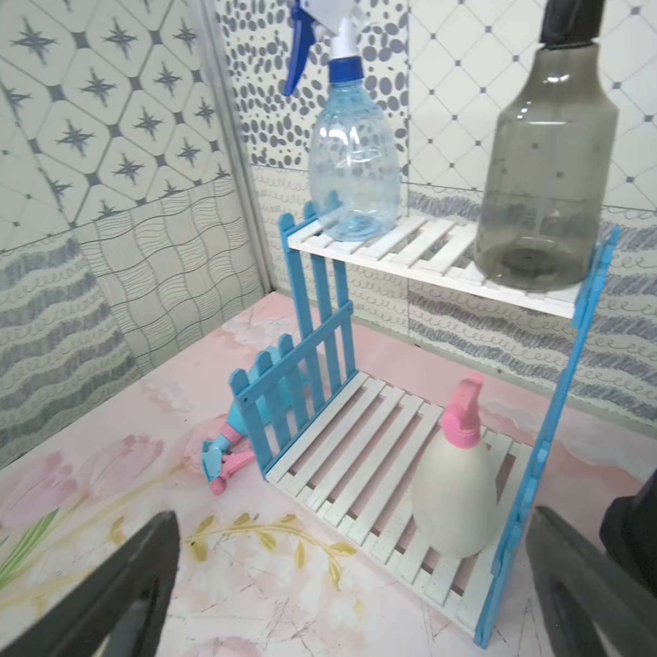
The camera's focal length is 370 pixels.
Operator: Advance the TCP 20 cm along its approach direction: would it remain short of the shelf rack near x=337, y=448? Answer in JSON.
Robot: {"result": true}
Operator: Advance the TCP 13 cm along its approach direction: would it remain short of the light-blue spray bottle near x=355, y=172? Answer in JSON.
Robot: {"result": true}
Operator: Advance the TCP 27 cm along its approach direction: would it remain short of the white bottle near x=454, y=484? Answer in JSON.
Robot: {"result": false}
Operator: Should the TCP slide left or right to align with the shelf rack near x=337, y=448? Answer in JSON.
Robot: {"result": "left"}
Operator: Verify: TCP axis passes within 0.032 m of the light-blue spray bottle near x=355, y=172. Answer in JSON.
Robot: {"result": false}
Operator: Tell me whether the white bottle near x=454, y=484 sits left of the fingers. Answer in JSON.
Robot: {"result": false}
